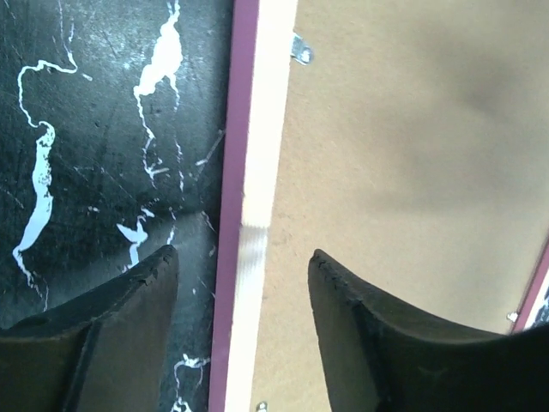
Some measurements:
Does the surface at 57,169 or the surface at 461,227 sit farther from the camera? Answer in a sentence.

Between the surface at 57,169 and the surface at 461,227, the greater distance from the camera belongs to the surface at 461,227.

Tell me how far into the scene the surface at 28,264 sits, measured from the camera. Answer in a sentence.

The surface at 28,264 is at a depth of 133 millimeters.

The surface at 409,144 from the surface at 219,225, distance? Answer in a sentence.

Going straight from the surface at 409,144 to the surface at 219,225 covers 120 millimeters.

What depth would a depth sensor at the camera report for the surface at 217,346? Answer in a sentence.

In camera coordinates, the surface at 217,346 has a depth of 190 millimeters.

Depth check: which is nearer the camera, the surface at 334,154 or the surface at 409,144? Answer in a sentence.

Out of the surface at 334,154 and the surface at 409,144, closest to the camera is the surface at 334,154.

Checking: how far is the surface at 219,225 from my camera right now? Answer in a sentence.

The range from the camera to the surface at 219,225 is 173 millimeters.

Estimate the real-world distance between the surface at 461,227 and the surface at 334,154. Answer in a sentence.

In the real scene, the surface at 461,227 and the surface at 334,154 are separated by 142 millimeters, point to point.

